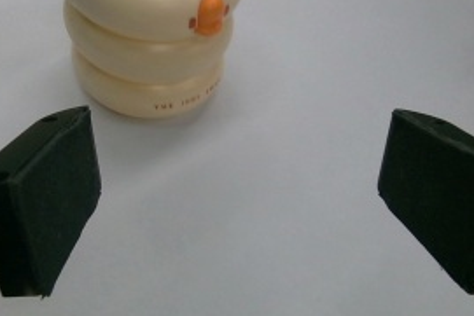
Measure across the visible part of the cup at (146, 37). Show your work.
Actual size ≈ 8.9 cm
Endpoints: (70, 37), (230, 37)
Apparent size = 230 − 70 = 160 px
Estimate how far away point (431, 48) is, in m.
0.359
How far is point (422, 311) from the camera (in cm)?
21.7
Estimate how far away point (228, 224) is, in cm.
22.5
